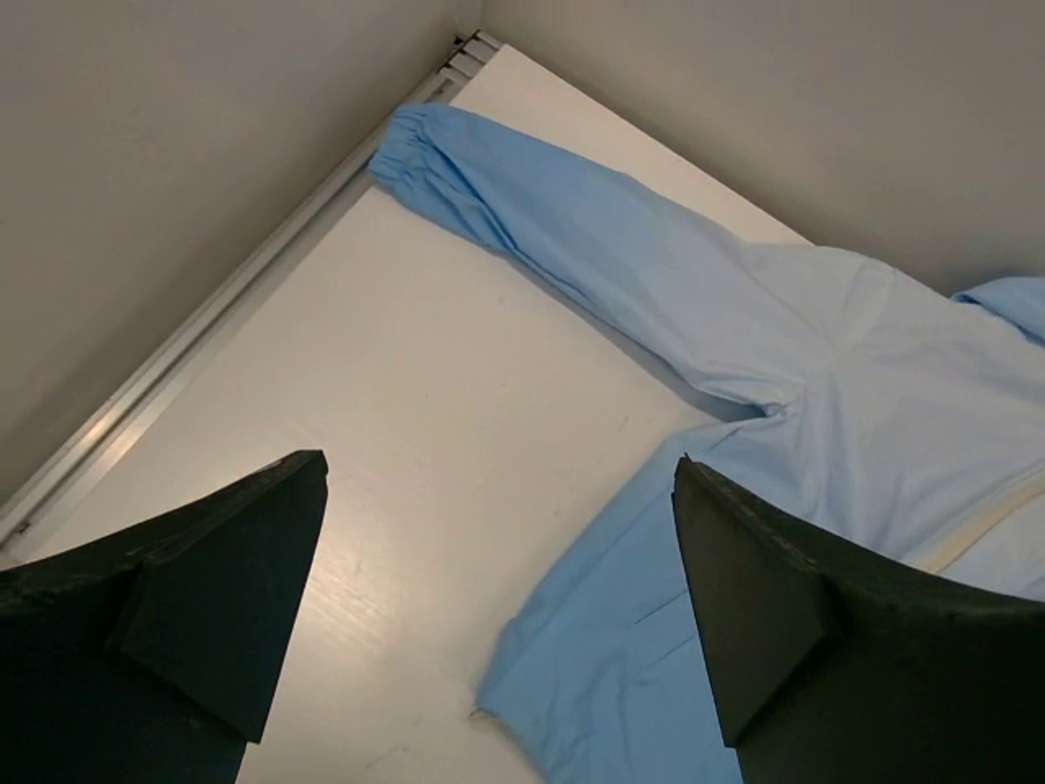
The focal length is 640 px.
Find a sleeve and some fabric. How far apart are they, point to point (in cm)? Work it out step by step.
Sleeve: at (745, 317), depth ≈ 60.7 cm
Fabric: at (898, 396), depth ≈ 61.4 cm
Gap across the image ≈ 16.9 cm
Depth gap = 61.4 − 60.7 = 0.7 cm
Straight-line distance = √(gap across the image² + depth gap²) = √(16.9² + 0.7²) = 16.9 cm
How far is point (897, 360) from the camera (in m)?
0.623
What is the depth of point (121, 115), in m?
0.355
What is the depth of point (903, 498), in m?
0.590
